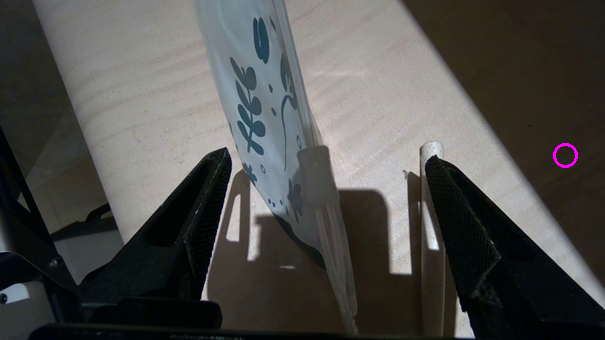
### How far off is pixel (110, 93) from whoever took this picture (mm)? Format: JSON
{"estimate_mm": 178}

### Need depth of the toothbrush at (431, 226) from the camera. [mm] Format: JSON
{"estimate_mm": 150}

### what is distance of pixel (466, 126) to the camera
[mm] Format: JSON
{"estimate_mm": 160}

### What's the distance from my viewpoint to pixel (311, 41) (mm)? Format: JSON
{"estimate_mm": 176}

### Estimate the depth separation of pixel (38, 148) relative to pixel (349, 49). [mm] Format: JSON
{"estimate_mm": 863}

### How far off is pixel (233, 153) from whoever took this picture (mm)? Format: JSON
{"estimate_mm": 165}

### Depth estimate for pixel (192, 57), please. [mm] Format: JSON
{"estimate_mm": 178}

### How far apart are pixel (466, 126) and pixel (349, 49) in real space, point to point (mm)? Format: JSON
{"estimate_mm": 77}

